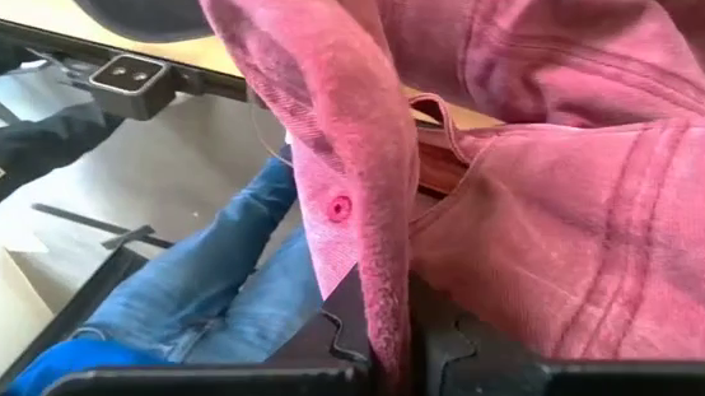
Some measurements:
> What's nearer the camera in this picture, the spot at (33, 8) or the spot at (127, 209)?
The spot at (33, 8).
> What's nearer the camera in this picture, the spot at (46, 229) or the spot at (457, 322)?
The spot at (457, 322).
> What's nearer the camera in this picture, the spot at (157, 49) or the spot at (636, 46)?
The spot at (636, 46).
> How far does the camera sit from the spot at (76, 227)?
2.161 m.
> From the spot at (457, 322), how far is the spot at (33, 8)?
0.430 m.
